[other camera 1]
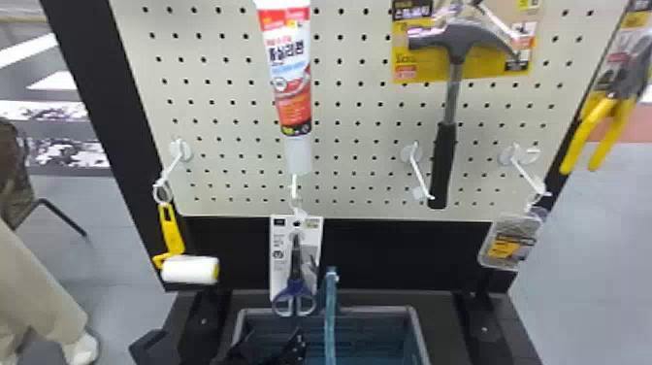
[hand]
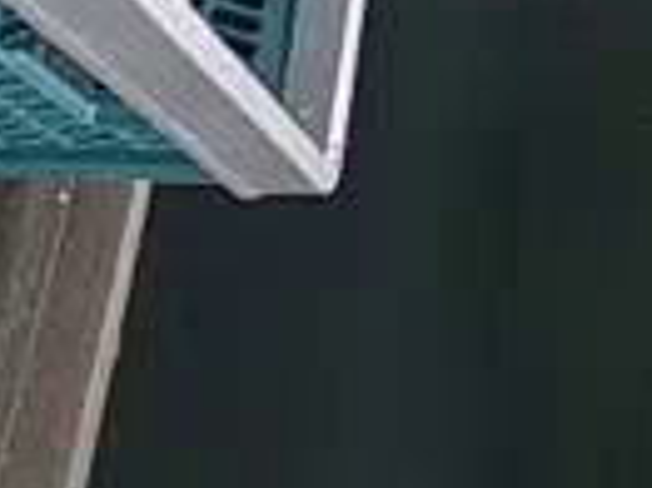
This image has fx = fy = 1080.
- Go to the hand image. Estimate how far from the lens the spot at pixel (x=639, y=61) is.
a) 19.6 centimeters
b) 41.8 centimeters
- b
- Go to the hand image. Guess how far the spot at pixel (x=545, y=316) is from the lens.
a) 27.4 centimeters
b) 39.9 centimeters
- b
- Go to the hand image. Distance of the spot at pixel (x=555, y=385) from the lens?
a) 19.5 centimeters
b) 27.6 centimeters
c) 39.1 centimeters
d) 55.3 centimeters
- c
